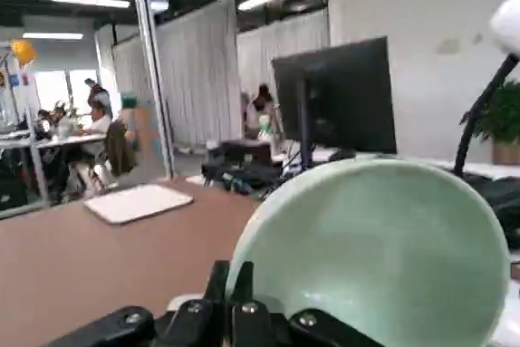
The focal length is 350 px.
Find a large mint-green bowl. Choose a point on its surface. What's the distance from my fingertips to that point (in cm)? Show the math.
Where the fingertips would meet: at (233, 280), depth ~ 15.6 cm
Large mint-green bowl: at (389, 245), depth ~ 17.4 cm
Forward = object depth - fingertip depth = 17.4 - 15.6 = 1.8 cm
Right of the fingertips ~ 7.6 cm
Down from the fingertips ~ -1.2 cm
Total distance = sqrt(forward**2 + right**2 + down**2) = sqrt(1.8**2 + 7.6**2 + (-1.2)**2) = 7.9 cm
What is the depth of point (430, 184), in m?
0.15
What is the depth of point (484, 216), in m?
0.14
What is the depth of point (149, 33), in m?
1.26
